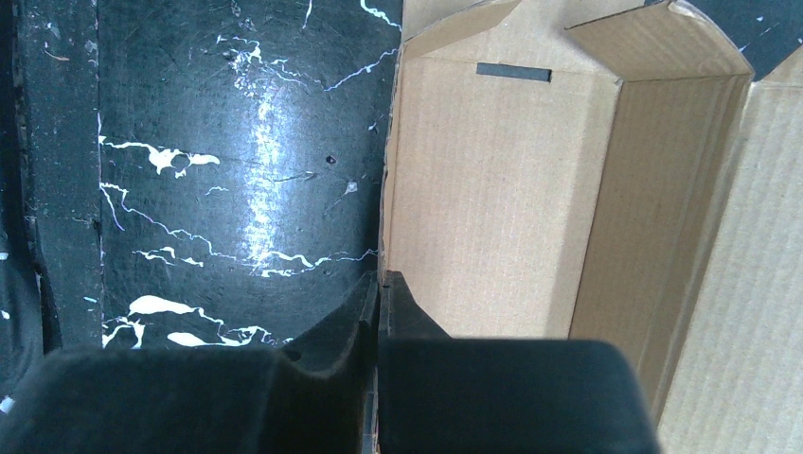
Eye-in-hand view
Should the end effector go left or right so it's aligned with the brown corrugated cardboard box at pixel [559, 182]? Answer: Relative to my fingers, the brown corrugated cardboard box at pixel [559, 182] is on my right.
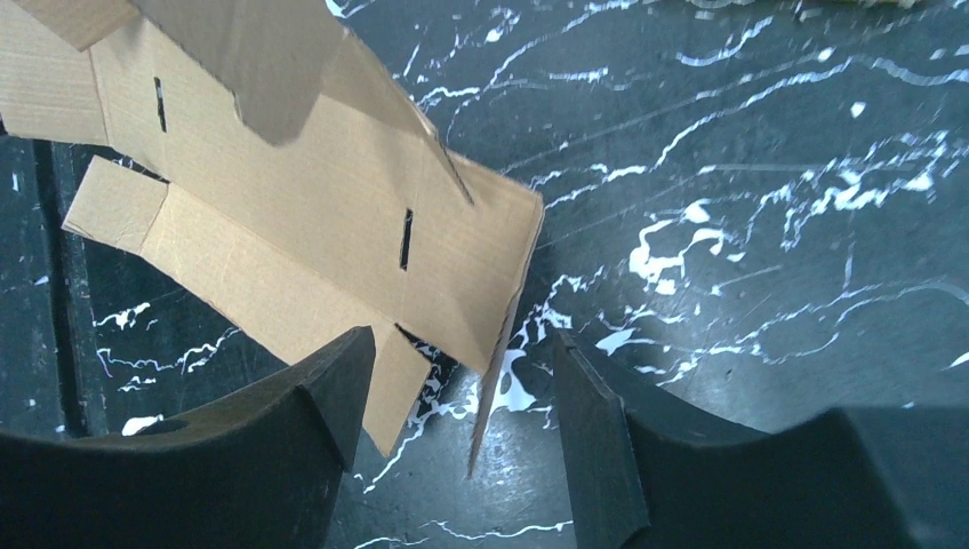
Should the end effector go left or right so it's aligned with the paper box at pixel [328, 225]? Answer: Relative to my fingers, the paper box at pixel [328, 225] is on my left.
